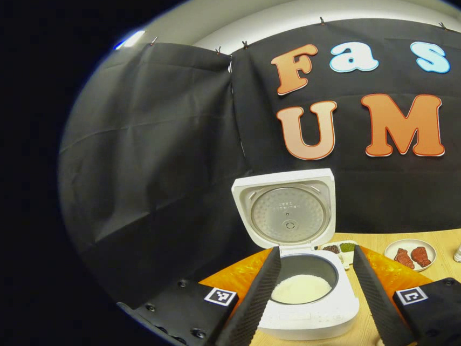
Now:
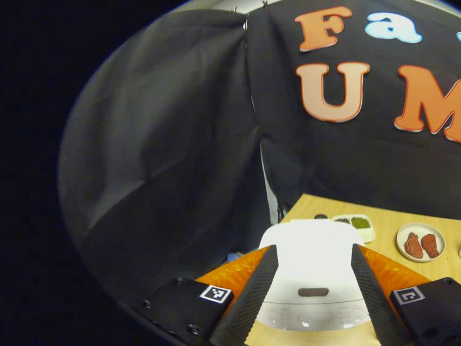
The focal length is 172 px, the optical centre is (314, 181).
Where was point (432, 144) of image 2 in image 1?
[404, 164]
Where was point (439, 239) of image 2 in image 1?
[429, 249]
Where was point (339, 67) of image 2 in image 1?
[312, 108]
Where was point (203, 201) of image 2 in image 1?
[201, 234]
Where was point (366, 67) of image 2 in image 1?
[334, 104]
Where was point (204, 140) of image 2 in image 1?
[201, 179]
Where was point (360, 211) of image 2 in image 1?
[348, 238]
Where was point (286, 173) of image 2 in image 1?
hidden
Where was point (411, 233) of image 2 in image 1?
[399, 249]
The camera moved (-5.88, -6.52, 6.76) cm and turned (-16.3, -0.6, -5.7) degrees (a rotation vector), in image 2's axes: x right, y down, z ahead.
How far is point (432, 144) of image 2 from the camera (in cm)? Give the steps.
Match in image 1: (404, 164)
Lens distortion: too large to triangulate
Depth by eye ~ 55.6 cm
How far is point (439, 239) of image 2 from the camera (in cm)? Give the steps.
Match in image 1: (429, 249)
Lens distortion: too large to triangulate
Depth by eye ~ 51.9 cm
